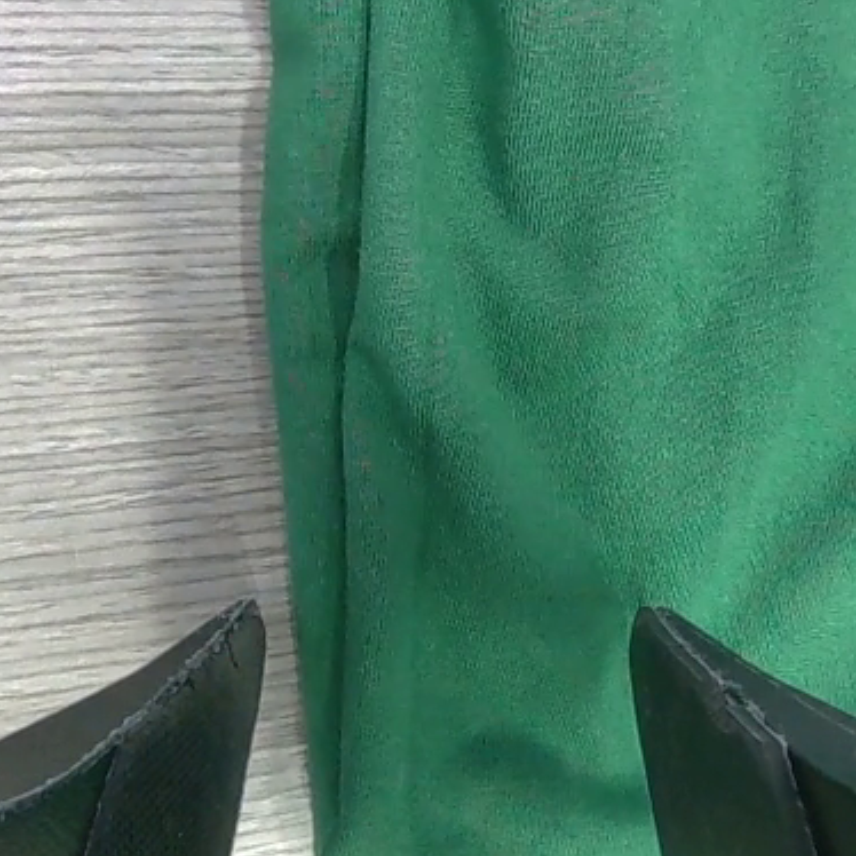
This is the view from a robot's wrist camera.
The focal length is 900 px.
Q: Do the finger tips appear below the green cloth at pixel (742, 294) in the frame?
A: Yes.
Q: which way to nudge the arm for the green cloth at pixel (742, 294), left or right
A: The green cloth at pixel (742, 294)? right.
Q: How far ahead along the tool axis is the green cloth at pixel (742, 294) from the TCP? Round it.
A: 0.04m.
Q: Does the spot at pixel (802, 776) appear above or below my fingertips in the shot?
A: In the shot, the spot at pixel (802, 776) is below the fingertips.
